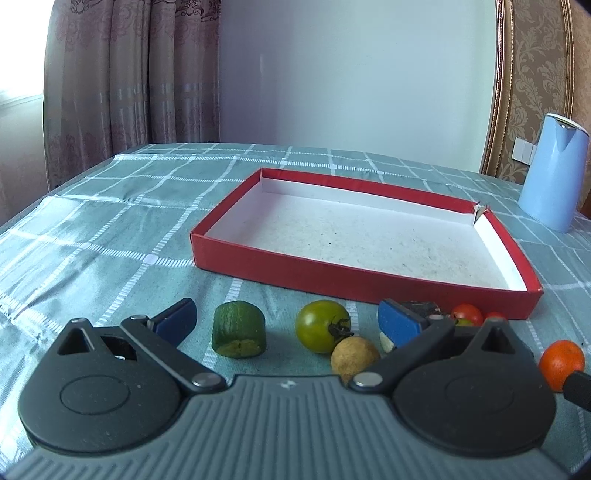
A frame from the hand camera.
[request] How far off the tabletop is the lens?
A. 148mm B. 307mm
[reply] A. 148mm
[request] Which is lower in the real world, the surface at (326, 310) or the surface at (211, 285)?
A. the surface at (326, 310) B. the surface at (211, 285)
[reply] B. the surface at (211, 285)
